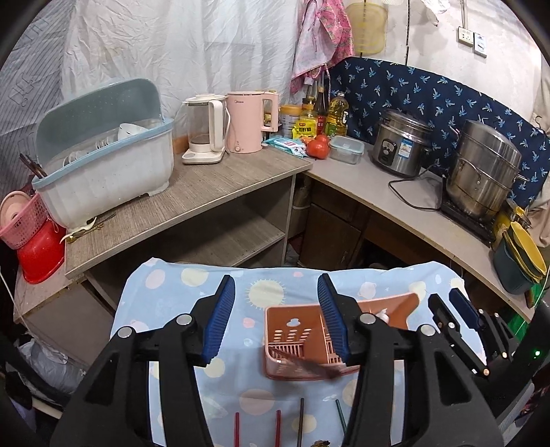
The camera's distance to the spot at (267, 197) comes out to 93 centimeters.
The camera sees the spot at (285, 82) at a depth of 91 centimeters.
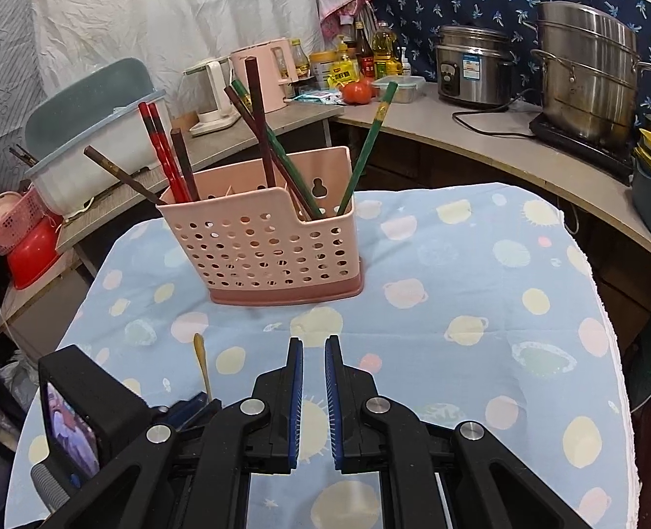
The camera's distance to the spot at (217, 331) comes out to 32 centimeters.
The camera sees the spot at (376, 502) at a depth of 17 centimeters.
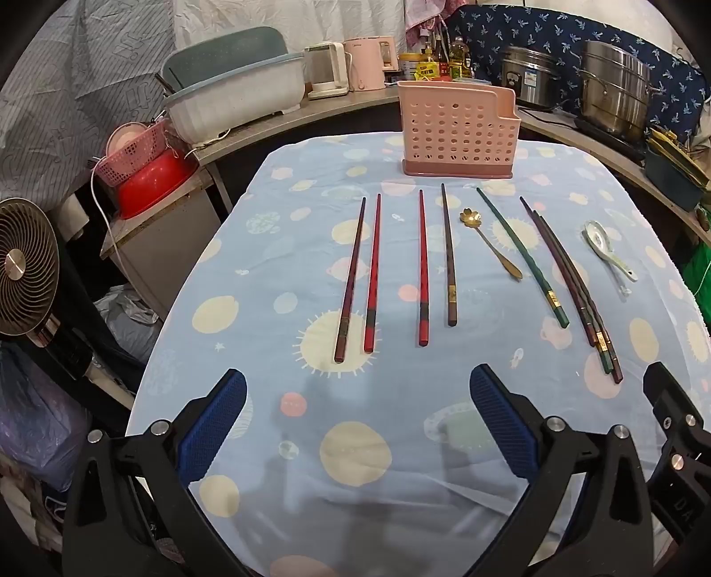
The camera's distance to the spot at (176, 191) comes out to 60 centimeters.
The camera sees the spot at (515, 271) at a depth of 24 centimeters.
